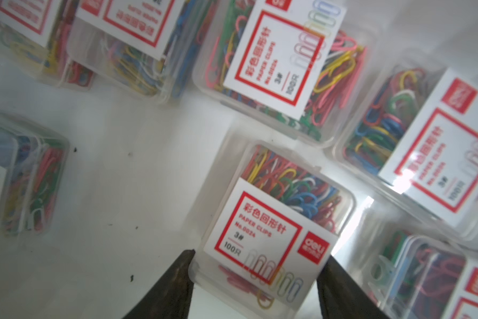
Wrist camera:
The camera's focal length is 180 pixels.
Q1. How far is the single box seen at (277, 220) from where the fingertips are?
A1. roughly 3.2 centimeters

